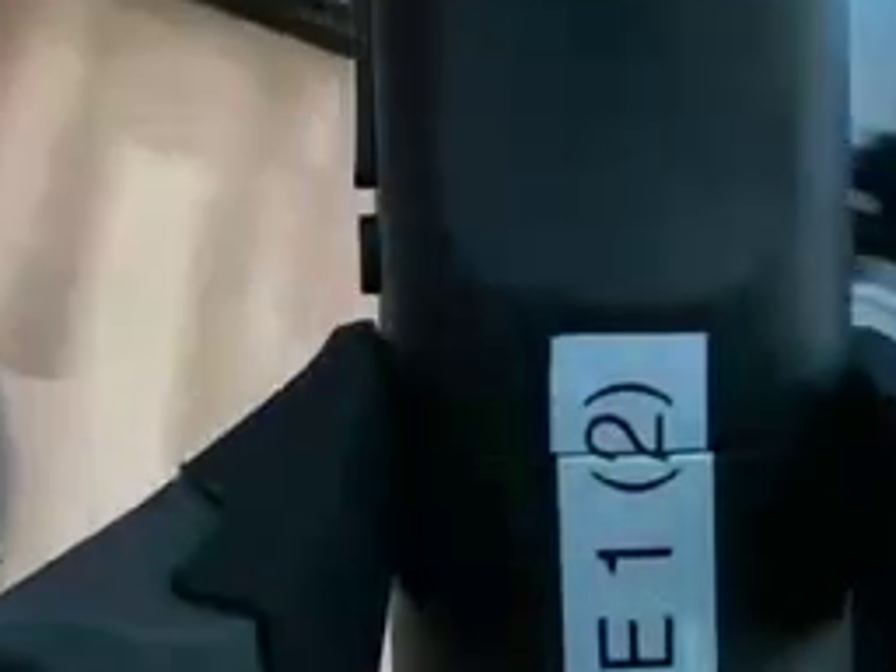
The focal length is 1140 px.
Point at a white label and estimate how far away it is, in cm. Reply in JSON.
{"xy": [638, 607], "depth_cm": 8.5}
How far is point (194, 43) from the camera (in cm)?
59.7
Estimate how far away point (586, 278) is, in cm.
8.5
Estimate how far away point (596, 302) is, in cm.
8.5
